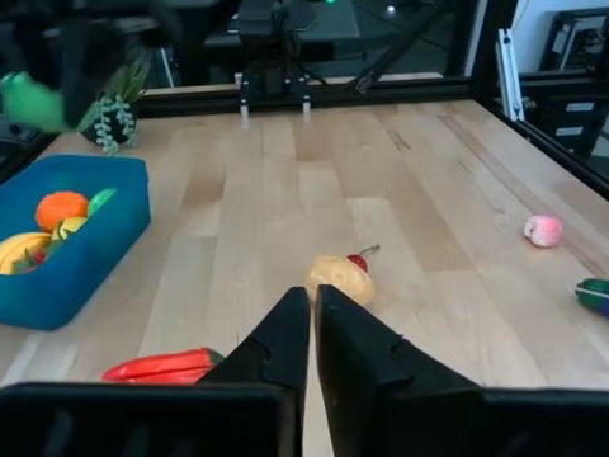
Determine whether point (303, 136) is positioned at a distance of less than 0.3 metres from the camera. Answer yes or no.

No

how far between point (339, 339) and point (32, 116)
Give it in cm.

Roughly 32.3 centimetres.

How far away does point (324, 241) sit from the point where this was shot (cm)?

Roughly 40.5 centimetres from the viewpoint.

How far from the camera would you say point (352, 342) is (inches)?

The depth is 2.9 inches.

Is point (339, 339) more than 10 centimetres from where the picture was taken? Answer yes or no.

No

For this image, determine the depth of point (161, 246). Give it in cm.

40.0 centimetres.

